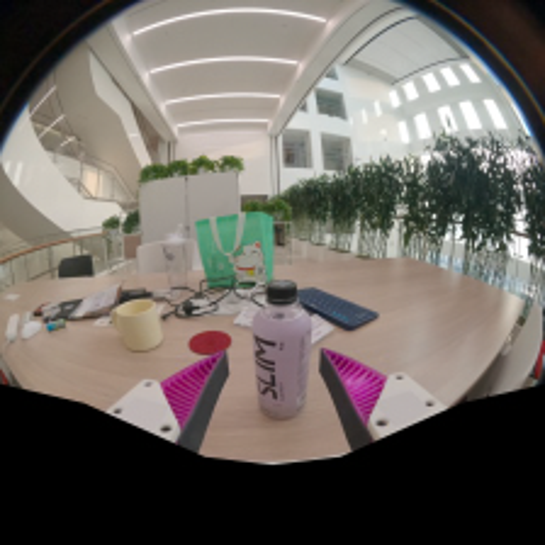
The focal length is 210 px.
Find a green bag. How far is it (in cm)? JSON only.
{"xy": [237, 246], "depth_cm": 72.3}
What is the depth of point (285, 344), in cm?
19.3
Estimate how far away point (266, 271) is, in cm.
74.8
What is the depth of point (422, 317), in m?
0.453
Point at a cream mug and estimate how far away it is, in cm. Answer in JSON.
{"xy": [139, 322], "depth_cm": 34.3}
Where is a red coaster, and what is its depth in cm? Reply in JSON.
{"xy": [208, 344], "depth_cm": 40.0}
